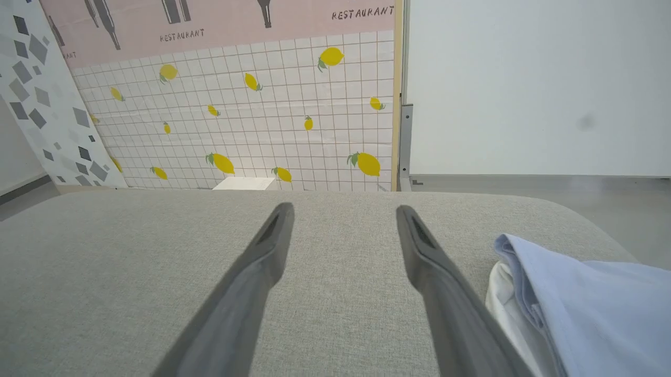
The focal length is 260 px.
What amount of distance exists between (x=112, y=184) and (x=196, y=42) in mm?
819

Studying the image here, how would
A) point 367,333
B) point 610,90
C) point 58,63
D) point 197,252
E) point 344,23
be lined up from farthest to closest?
1. point 58,63
2. point 610,90
3. point 344,23
4. point 197,252
5. point 367,333

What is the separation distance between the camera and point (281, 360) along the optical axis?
200mm

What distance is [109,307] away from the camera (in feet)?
0.82

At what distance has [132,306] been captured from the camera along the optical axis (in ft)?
0.82

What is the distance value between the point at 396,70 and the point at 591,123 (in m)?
0.69

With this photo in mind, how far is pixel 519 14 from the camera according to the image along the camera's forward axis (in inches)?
28.23

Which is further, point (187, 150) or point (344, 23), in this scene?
point (187, 150)

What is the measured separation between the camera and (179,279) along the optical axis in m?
0.28

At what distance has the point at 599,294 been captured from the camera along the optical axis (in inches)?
7.40

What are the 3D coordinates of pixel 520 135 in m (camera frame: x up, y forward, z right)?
(0.175, 0.870, 0.637)

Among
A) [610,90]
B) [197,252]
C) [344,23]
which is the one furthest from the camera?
[610,90]

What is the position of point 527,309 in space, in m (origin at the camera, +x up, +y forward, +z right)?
(-0.102, 0.209, 0.160)

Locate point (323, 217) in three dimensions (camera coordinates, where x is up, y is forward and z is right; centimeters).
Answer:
(-4.3, 36.1, -1.4)

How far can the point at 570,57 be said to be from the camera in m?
0.74

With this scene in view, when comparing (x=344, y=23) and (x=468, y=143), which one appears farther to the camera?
(x=468, y=143)

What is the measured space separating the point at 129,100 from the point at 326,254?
1.03 metres

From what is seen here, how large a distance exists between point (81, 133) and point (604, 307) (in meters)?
1.54

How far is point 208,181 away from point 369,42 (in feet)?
2.54

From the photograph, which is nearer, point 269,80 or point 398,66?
point 398,66

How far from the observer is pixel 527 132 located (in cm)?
86.2

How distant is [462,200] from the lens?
383 millimetres

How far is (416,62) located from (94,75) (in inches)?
44.34
